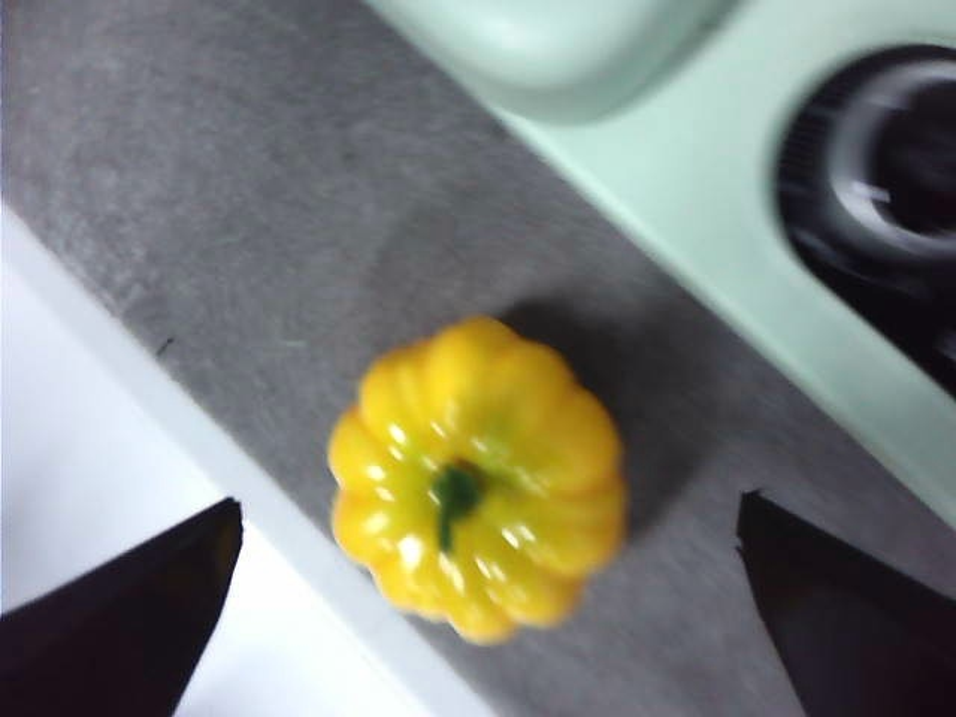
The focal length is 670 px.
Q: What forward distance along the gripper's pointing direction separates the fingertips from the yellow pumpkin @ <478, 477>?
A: Close to 0.043 m.
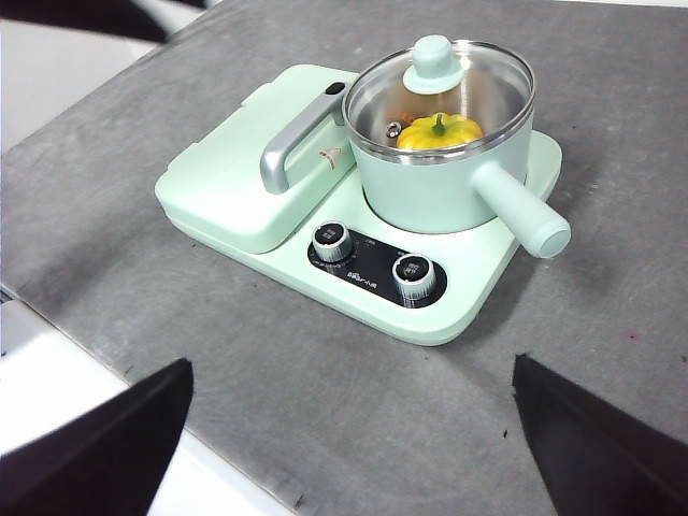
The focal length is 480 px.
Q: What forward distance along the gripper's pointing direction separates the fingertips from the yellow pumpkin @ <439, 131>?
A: Close to 0.330 m.
